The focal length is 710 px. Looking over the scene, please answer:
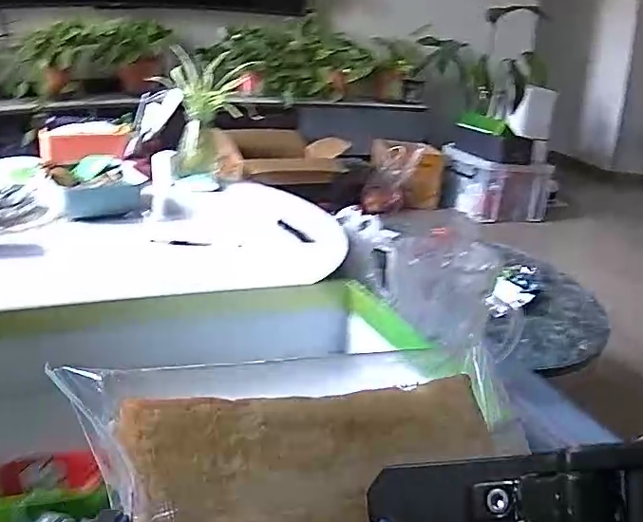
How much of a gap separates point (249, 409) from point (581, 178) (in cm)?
444.7

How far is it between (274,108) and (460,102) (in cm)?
100.8

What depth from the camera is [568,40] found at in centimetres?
410.5

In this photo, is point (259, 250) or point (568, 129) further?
point (568, 129)

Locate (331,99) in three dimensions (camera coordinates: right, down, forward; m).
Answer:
(0.050, -0.663, 2.864)

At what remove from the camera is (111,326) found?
0.447 meters

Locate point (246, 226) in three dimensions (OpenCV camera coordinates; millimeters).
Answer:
(-123, -58, 1171)

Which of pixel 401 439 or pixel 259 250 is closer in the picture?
pixel 401 439

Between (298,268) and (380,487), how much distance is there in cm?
86.7

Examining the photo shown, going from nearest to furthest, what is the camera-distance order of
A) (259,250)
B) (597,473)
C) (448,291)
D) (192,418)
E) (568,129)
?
(597,473) → (192,418) → (448,291) → (259,250) → (568,129)

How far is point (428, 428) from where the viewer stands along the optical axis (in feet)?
0.560

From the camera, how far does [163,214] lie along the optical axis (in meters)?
1.198

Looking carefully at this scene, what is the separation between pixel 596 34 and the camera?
419.9cm

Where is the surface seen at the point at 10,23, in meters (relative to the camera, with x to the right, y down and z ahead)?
(-1.087, -0.895, 2.304)

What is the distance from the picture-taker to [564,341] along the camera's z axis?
3.626 ft

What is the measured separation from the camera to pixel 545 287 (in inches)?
51.85

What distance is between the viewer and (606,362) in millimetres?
1961

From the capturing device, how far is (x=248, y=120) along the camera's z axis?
8.926ft

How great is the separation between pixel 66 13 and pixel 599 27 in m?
3.291

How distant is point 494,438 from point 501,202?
9.410 ft

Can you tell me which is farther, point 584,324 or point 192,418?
point 584,324

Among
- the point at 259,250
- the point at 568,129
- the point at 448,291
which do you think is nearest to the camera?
the point at 448,291

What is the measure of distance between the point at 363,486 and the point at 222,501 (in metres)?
0.033
